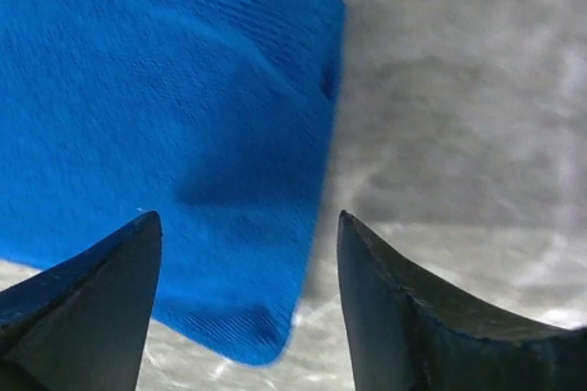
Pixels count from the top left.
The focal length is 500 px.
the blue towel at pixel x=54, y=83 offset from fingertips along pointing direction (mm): 24
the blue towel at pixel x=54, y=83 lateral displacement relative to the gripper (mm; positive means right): -53
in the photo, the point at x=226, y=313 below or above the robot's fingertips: below
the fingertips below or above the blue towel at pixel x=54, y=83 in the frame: below
